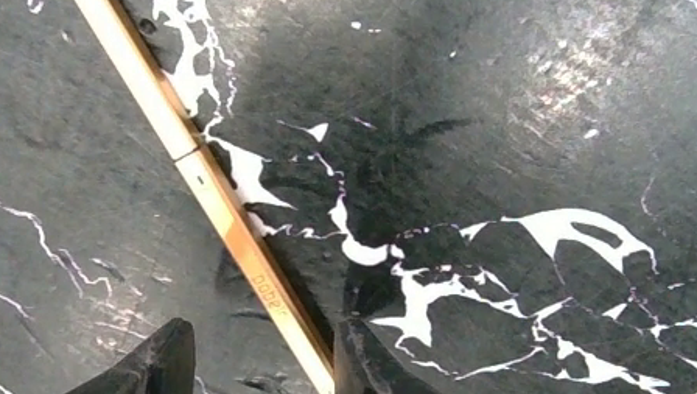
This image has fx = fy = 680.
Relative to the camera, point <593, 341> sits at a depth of 15.3 centimeters.
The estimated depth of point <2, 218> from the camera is 15.4 centimeters.
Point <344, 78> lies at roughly 13.7 centimeters from the camera.
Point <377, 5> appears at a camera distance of 13.1 centimeters.
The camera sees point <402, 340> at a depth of 15.7 centimeters.
